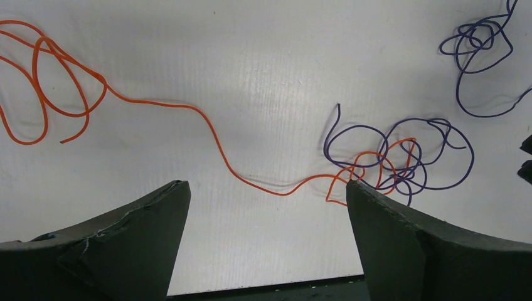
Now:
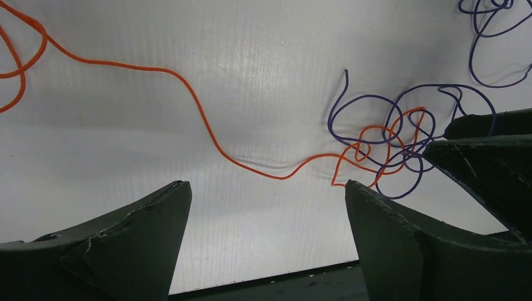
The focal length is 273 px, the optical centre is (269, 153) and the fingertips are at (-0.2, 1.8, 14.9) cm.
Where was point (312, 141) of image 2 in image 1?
[310, 163]
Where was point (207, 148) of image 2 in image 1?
[220, 168]
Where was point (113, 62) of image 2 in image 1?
[150, 101]
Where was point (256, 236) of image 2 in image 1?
[261, 245]
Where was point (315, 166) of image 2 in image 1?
[313, 185]
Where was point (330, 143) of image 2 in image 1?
[326, 166]
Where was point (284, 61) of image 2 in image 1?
[284, 97]
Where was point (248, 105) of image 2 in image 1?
[254, 133]
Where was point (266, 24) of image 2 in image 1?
[269, 69]
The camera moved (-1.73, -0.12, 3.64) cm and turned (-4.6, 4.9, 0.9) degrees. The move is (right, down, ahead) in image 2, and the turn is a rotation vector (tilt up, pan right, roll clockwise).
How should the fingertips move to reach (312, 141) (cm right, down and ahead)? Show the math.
Same point in image 1: (310, 163)
Lens distortion: small
Corrected for the turn = (310, 163) rotated by (4.6, -4.9, -0.9) degrees = (286, 141)
Parallax in x = 286 - 312 = -26 px
Pixels from centre = 286 - 269 = 17 px
Depth = (focal length · move right - pixels from centre · move ahead) / parallax = (273 · (-1.73) - 17 · 3.64) / (-26) = (-472.29 - 61.88) / (-26) = -534.17 / (-26) = 20.5 cm
Right of the camera = (x - centre x) · depth / focal length = (312 - 269) · 20.5 / 273 = 3.2 cm
Down from the camera = (y - centre y) · depth / focal length = (141 - 153) · 20.5 / 273 = -0.9 cm
Offset = (right, down, depth) - fingertips = (3.2, -0.9, 20.5) - (-0.2, 1.8, 14.9) = (3.4, -2.7, 5.6) cm
Is that point where the fingertips would close? no
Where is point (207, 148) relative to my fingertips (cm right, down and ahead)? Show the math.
Same point in image 1: (220, 168)
Lens distortion: small, but the point shifts too little to triangulate reliably
Estimated depth ≈ 18.1 cm
Right of the camera = (x - centre x) · depth / focal length = (207 - 269) · 18.1 / 273 = -4.1 cm
Down from the camera = (y - centre y) · depth / focal length = (148 - 153) · 18.1 / 273 = -0.3 cm
Offset = (right, down, depth) - fingertips = (-4.1, -0.3, 18.1) - (-0.2, 1.8, 14.9) = (-3.9, -2.1, 3.2) cm
Is that point where the fingertips would close? no
